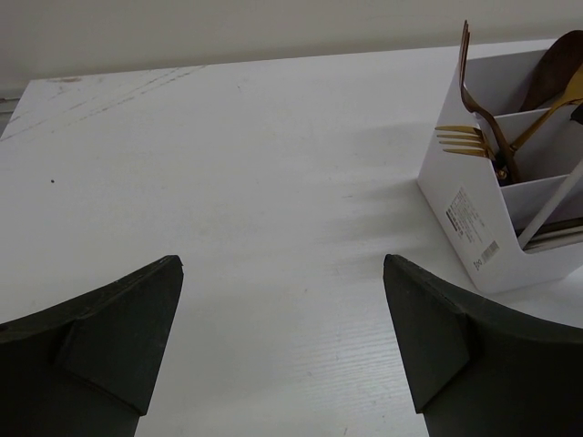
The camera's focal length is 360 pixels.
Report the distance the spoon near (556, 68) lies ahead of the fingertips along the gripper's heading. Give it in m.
Estimated 0.191 meters.
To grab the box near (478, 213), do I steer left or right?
Going by the photo, right.
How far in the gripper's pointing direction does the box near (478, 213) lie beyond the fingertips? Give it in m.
0.103 meters ahead.
